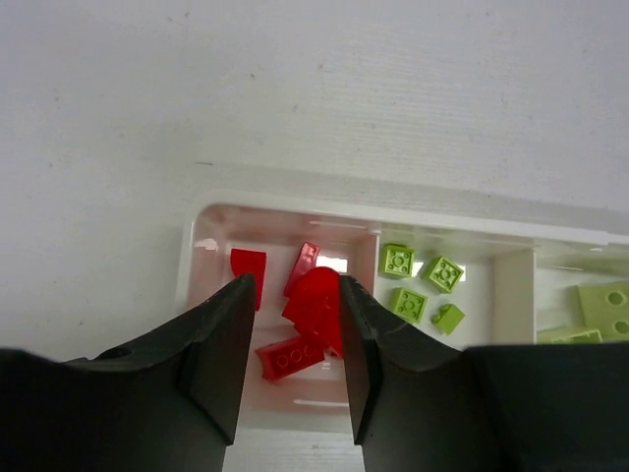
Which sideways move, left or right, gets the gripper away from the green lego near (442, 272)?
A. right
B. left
B. left
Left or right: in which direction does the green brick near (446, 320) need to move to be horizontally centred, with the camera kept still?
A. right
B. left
B. left
